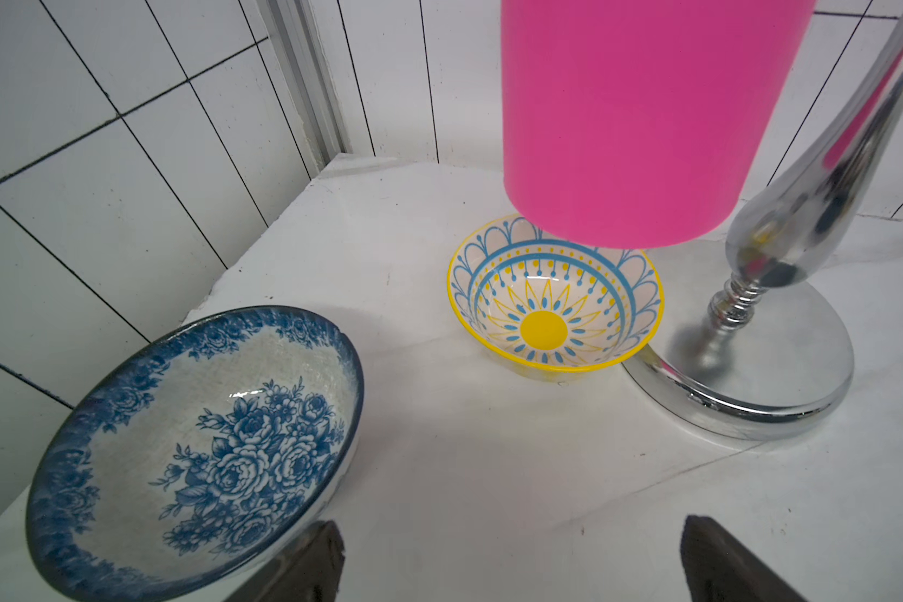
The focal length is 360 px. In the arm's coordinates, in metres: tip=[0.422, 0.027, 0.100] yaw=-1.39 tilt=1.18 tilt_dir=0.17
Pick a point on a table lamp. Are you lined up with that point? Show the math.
Table lamp: pixel (750, 360)
Going straight down, the gripper lands at: (487, 583)
Error right in the image ≈ 0.159 m
Error up in the image ≈ 0.105 m
Image right, in the arm's axes = (cos(yaw), sin(yaw)) = (cos(-1.39), sin(-1.39)) = (0.180, -0.984)
Image up, in the arm's axes = (-sin(yaw), cos(yaw)) = (0.984, 0.180)
Move = error right * image right + error up * image up = 0.159 * (0.180, -0.984) + 0.105 * (0.984, 0.180) = (0.132, -0.138) m
Goal = tip + move = (0.422, 0.027) + (0.132, -0.138) = (0.554, -0.111) m
Length of the move = sqrt(0.132^2 + (-0.138)^2) = 0.191 m
Lined up (within 0.02 m)? 0.191 >= 0.02, so no
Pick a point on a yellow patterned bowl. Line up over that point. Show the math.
Yellow patterned bowl: pixel (553, 303)
Going straight down, the gripper lands at: (487, 583)
Error right in the image ≈ 0.045 m
Error up in the image ≈ 0.151 m
Image right, in the arm's axes = (cos(yaw), sin(yaw)) = (cos(-1.39), sin(-1.39)) = (0.180, -0.984)
Image up, in the arm's axes = (-sin(yaw), cos(yaw)) = (0.984, 0.180)
Move = error right * image right + error up * image up = 0.045 * (0.180, -0.984) + 0.151 * (0.984, 0.180) = (0.157, -0.017) m
Goal = tip + move = (0.422, 0.027) + (0.157, -0.017) = (0.579, 0.010) m
Length of the move = sqrt(0.157^2 + (-0.017)^2) = 0.158 m
Lined up before the move (within 0.02 m)? 0.158 >= 0.02, so no
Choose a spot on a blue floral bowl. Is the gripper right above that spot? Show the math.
Blue floral bowl: pixel (200, 452)
Going straight down, the gripper lands at: (487, 583)
Error right in the image ≈ -0.145 m
Error up in the image ≈ 0.050 m
Image right, in the arm's axes = (cos(yaw), sin(yaw)) = (cos(-1.39), sin(-1.39)) = (0.180, -0.984)
Image up, in the arm's axes = (-sin(yaw), cos(yaw)) = (0.984, 0.180)
Move = error right * image right + error up * image up = -0.145 * (0.180, -0.984) + 0.050 * (0.984, 0.180) = (0.023, 0.152) m
Goal = tip + move = (0.422, 0.027) + (0.023, 0.152) = (0.445, 0.179) m
Length of the move = sqrt(0.023^2 + 0.152^2) = 0.154 m
Lined up (within 0.02 m)? 0.154 >= 0.02, so no
